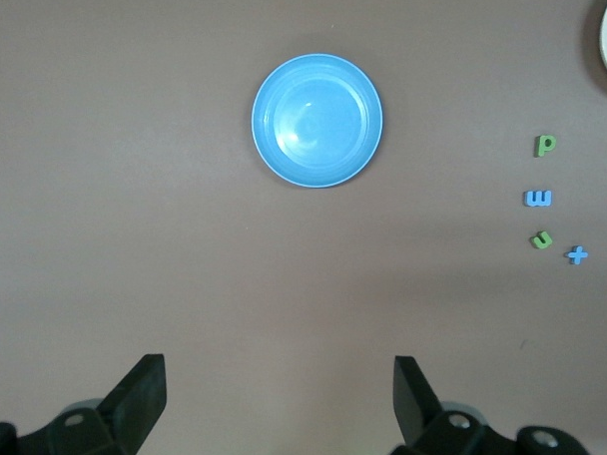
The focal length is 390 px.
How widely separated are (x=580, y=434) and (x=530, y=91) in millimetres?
578

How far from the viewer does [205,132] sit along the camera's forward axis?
62.4cm

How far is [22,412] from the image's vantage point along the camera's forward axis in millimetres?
698

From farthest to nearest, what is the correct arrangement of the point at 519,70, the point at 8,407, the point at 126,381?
the point at 8,407, the point at 519,70, the point at 126,381

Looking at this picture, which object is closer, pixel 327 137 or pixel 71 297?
pixel 327 137

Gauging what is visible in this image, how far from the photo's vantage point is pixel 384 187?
619 mm

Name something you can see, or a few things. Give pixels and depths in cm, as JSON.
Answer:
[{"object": "blue plate", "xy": [316, 120], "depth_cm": 60.6}]

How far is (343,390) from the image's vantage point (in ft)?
2.172

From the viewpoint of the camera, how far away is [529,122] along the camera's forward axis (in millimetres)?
597

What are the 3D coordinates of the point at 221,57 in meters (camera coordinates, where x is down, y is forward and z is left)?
(-0.268, 0.609, 0.130)

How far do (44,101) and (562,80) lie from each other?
2.693ft

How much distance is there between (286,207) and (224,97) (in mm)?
200

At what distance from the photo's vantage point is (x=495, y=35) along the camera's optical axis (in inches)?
23.02

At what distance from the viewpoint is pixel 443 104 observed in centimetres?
60.0

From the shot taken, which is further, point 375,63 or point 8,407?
point 8,407

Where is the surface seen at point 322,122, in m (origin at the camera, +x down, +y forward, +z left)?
(-0.164, 0.606, -0.030)

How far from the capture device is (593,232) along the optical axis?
61.1 centimetres

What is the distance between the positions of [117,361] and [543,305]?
0.733 meters
